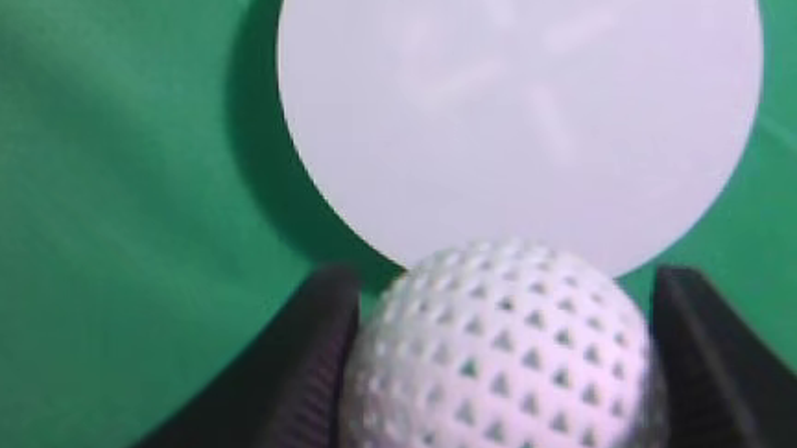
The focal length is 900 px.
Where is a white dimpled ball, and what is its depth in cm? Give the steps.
Pixel: (504, 436)
Endpoints: (342, 407), (665, 407)
Size in pixels = 665 - 342 = 323 px
Actual size ≈ 3.5 cm
Distance = focal length * actual size / size in pixels = 900 * 3.5 / 323 = 9.8 cm
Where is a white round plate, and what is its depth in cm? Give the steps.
Pixel: (521, 32)
Endpoints: (279, 30), (760, 51)
Size in pixels = sqrt((760 - 279)^2 + (51 - 30)^2) = 481 px
Actual size ≈ 11.8 cm
Distance = focal length * actual size / size in pixels = 900 * 11.8 / 481 = 22.1 cm
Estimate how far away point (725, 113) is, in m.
0.22
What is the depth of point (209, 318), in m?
0.24
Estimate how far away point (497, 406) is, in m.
0.09
